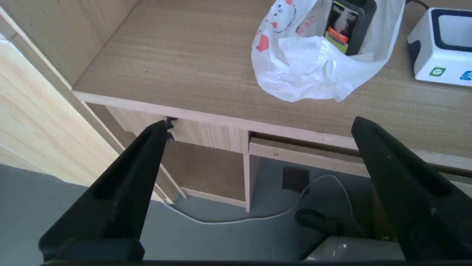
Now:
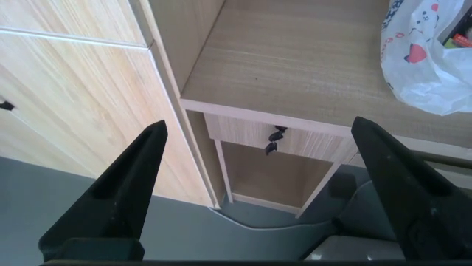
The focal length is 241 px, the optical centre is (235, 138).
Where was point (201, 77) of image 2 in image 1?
[96, 70]
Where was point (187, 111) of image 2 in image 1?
[88, 103]
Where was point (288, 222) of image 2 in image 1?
[240, 216]
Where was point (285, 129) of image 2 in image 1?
[176, 119]
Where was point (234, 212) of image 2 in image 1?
[188, 207]
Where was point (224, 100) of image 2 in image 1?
[110, 91]
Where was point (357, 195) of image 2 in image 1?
[309, 189]
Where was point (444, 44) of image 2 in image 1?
[324, 37]
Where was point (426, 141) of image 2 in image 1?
[287, 127]
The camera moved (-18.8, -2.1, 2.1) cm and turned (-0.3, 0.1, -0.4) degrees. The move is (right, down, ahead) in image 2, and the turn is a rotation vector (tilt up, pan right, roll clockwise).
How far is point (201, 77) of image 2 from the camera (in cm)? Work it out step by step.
Same point in image 1: (96, 70)
Lens distortion: small
Corrected for the turn = (96, 70) rotated by (0.3, -0.1, 0.4) degrees = (96, 68)
Shift in x = 96 - 201 = -105 px
Pixels from centre = 96 - 235 = -139 px
Depth = (focal length × move right - pixels from centre × move ahead) / shift = (241 × (-18.8) - (-139) × 2.1) / (-105) = (-4530.8 - (-291.9)) / (-105) = -4238.9 / (-105) = 40.4 cm
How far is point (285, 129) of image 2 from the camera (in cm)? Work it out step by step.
Same point in image 1: (176, 119)
Lens distortion: small
Corrected for the turn = (176, 119) rotated by (0.3, -0.1, 0.4) degrees = (176, 117)
Shift in x = 176 - 285 = -109 px
Pixels from centre = 176 - 235 = -59 px
Depth = (focal length × move right - pixels from centre × move ahead) / shift = (241 × (-18.8) - (-59) × 2.1) / (-109) = (-4530.8 - (-123.9)) / (-109) = -4406.9 / (-109) = 40.4 cm
